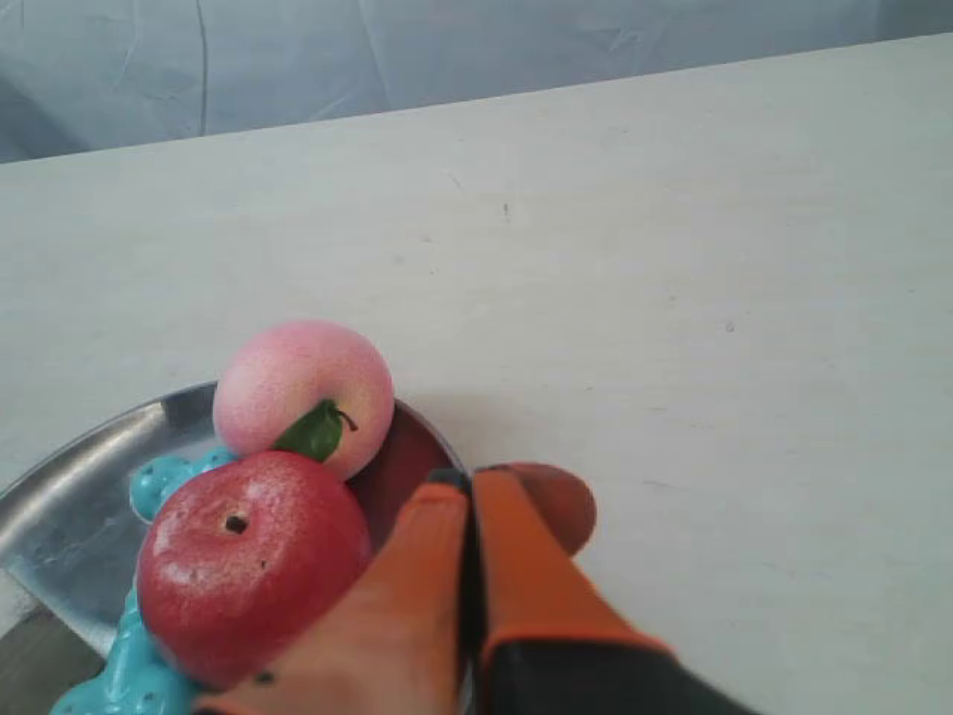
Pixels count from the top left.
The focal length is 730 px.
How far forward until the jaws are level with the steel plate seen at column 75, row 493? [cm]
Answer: 21.4 cm ahead.
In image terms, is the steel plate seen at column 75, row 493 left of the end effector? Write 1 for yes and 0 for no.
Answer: 1
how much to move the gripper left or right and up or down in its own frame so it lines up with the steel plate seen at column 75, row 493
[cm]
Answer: Move the gripper 19.3 cm to the left and 13.2 cm down.
